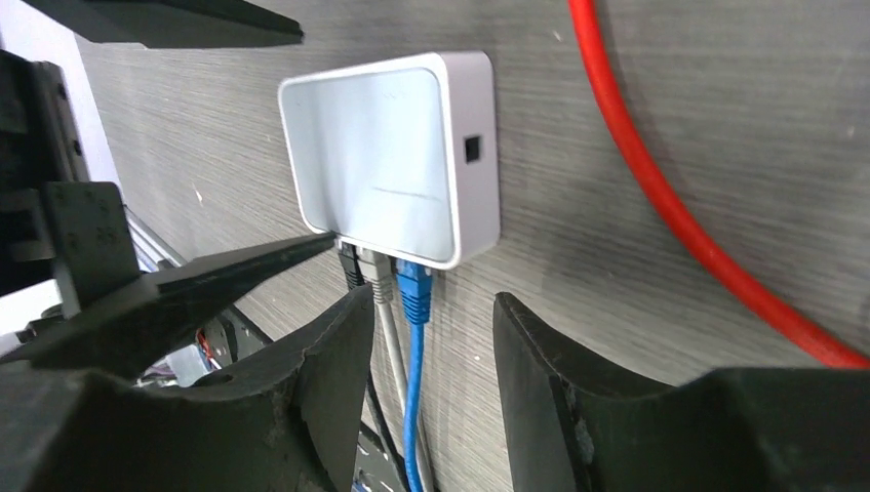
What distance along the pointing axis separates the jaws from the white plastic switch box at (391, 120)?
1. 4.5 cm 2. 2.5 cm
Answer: 1
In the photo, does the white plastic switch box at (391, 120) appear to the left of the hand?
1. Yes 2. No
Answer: 1
